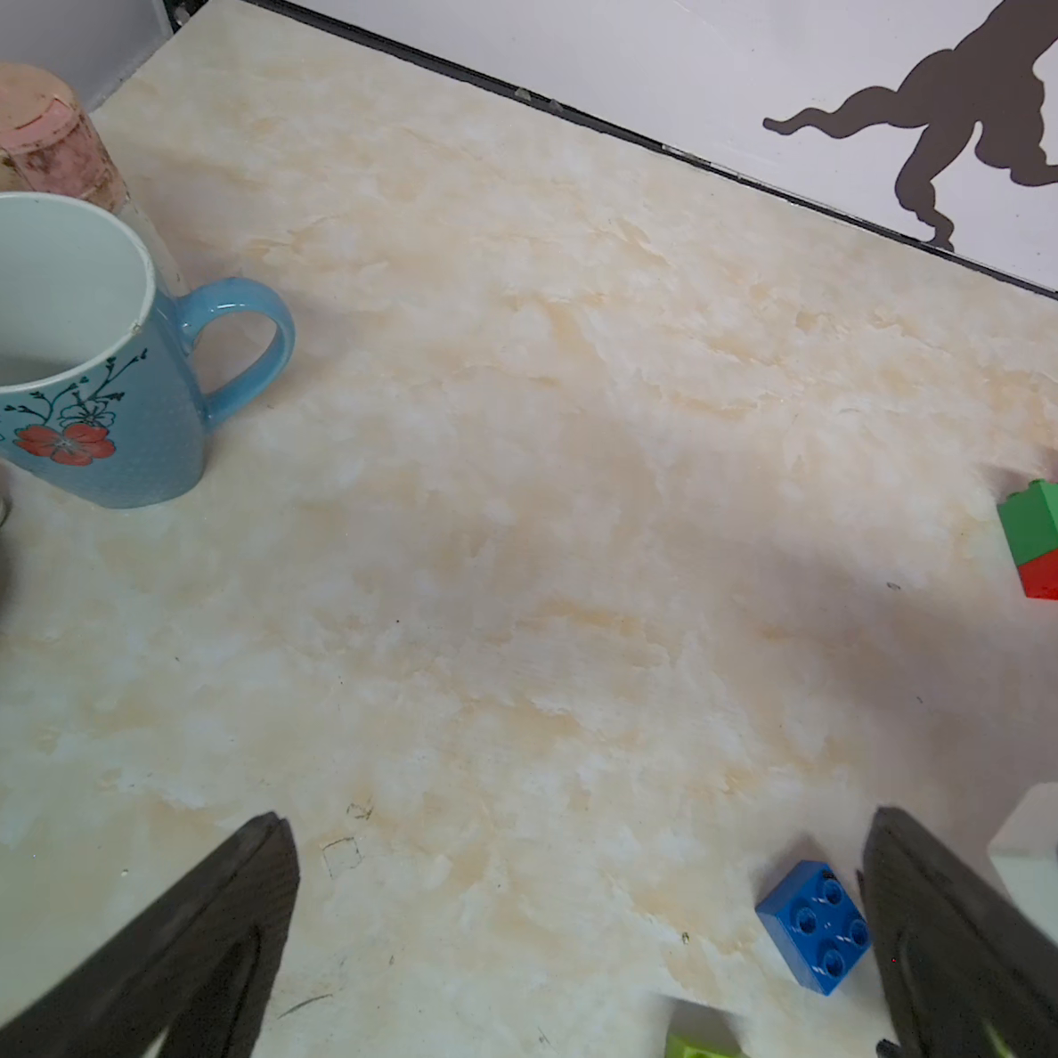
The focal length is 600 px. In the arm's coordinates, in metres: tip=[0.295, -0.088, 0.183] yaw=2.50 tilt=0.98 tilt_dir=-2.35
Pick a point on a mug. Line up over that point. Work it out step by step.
Mug: pixel (78, 408)
Where the gripper would land: (485, 858)
Gap right in the picture ≈ -0.147 m
Gap up in the picture ≈ 0.120 m
Picture right, in the arm's axes = (cos(yaw), sin(yaw)) = (cos(2.50), sin(2.50)) = (-0.801, 0.598)
Picture up, in the arm's axes = (-sin(yaw), cos(yaw)) = (-0.598, -0.801)
Move = gap right × picture right + gap up × picture up = -0.147 × (-0.801, 0.598) + 0.120 × (-0.598, -0.801) = (0.046, -0.184) m
New position = tip + move = (0.295, -0.088) + (0.046, -0.184) = (0.341, -0.272) m
Distance to move = √(0.046² + (-0.184)²) = 0.190 m
Lined up already (within 0.02 m)? 0.190 ≥ 0.02, so no
